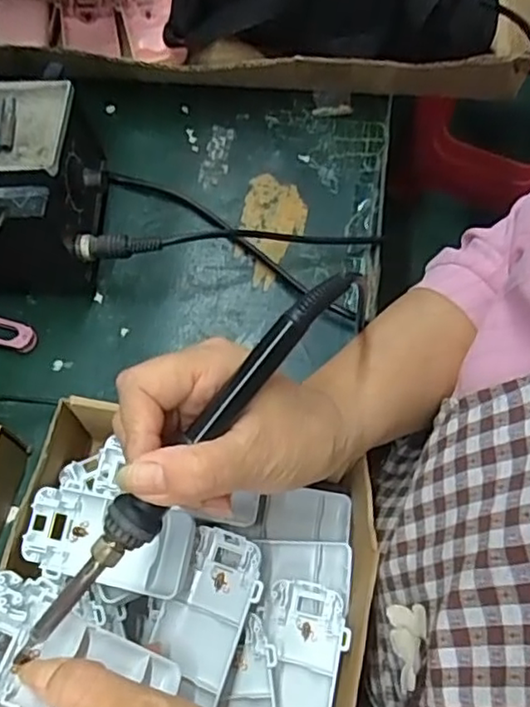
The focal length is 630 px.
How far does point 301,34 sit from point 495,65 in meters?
0.148

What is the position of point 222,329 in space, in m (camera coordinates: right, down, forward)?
(-0.032, -0.015, 0.462)

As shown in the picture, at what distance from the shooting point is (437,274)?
15.63 inches

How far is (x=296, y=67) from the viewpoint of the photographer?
0.517 meters

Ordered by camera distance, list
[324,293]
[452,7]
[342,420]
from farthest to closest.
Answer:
1. [452,7]
2. [342,420]
3. [324,293]

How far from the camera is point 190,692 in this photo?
309mm

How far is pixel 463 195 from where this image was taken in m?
1.296

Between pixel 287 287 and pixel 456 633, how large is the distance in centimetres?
28.0

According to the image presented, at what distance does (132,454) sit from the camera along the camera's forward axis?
253mm

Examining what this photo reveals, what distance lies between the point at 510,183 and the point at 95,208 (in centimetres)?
101.8

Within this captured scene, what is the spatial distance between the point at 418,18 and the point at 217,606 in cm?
43.9

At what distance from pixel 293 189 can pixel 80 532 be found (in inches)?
12.16

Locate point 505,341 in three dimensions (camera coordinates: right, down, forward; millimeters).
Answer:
(115, -4, 307)

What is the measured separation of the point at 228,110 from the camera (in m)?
0.545

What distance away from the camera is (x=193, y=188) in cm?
50.8

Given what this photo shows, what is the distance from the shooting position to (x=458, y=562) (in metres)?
0.273

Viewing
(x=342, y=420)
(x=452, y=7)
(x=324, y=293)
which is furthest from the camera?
(x=452, y=7)

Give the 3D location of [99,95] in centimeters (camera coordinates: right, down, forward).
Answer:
(-14.0, -21.1, 54.7)

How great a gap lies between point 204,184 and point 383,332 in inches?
8.87

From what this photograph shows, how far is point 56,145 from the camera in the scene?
406mm

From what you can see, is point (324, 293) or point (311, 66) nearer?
point (324, 293)
